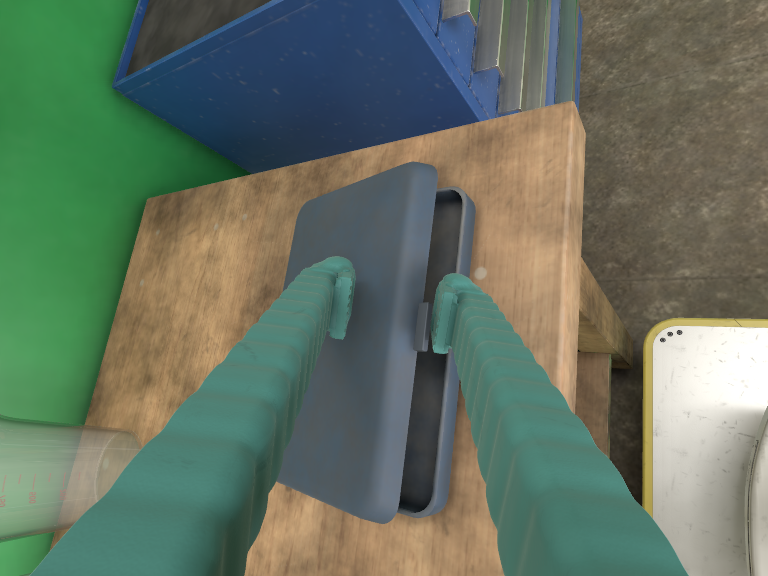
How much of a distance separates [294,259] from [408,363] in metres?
0.169

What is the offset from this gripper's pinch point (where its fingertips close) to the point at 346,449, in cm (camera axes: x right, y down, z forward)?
(-3.1, 9.6, -0.1)

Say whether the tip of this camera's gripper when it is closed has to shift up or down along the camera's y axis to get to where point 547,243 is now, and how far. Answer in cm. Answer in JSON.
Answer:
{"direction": "up", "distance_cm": 4.3}

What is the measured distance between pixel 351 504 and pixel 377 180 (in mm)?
228

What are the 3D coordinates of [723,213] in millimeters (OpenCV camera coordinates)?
(773, -170, 1052)

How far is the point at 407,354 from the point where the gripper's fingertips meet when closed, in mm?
35

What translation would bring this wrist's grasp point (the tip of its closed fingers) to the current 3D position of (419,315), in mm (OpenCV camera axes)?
(17, 8, 2)

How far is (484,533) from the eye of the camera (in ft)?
1.028

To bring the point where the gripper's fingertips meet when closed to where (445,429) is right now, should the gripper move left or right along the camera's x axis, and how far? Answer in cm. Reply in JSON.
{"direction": "right", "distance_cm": 3.7}

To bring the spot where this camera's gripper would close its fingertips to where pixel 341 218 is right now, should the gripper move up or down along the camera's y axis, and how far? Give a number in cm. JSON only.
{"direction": "up", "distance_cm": 6.7}

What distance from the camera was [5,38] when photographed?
0.570 metres

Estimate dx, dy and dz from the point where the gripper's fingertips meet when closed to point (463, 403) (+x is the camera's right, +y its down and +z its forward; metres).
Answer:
(0.053, 0.077, 0.043)

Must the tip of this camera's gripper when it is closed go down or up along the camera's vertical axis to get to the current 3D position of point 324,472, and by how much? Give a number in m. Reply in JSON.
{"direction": "down", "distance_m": 0.114}

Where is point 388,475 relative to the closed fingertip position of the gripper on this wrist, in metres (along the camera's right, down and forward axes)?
(-0.003, 0.104, -0.021)

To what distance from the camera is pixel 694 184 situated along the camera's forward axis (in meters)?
1.101

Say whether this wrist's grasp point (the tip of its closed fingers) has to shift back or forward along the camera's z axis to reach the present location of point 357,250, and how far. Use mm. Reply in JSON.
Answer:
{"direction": "forward", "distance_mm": 47}

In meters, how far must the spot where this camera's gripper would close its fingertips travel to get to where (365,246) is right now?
0.061

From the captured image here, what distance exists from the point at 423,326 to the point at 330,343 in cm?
8.1

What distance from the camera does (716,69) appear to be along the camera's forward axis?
114.4 cm

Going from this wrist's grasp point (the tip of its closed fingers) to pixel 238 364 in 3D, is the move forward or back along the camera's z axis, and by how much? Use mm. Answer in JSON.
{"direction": "back", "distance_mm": 170}
